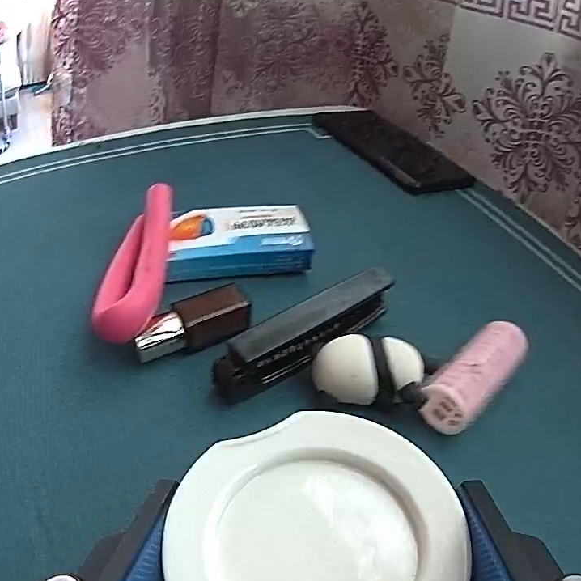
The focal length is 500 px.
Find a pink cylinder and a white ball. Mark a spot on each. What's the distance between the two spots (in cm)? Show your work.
Pink cylinder: pixel (474, 375), depth ≈ 21.6 cm
White ball: pixel (369, 369), depth ≈ 21.2 cm
Gap in the image plane ≈ 4.8 cm
Depth gap = 21.6 − 21.2 = 0.4 cm
Total distance = √(gap in the image plane² + depth gap²) = √(4.8² + 0.4²) = 4.8 cm
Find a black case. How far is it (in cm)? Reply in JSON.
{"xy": [303, 327], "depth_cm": 22.1}
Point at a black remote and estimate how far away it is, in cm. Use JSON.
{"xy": [393, 154], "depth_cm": 42.4}
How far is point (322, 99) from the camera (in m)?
0.529
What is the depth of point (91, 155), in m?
0.373
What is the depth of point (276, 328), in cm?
21.8
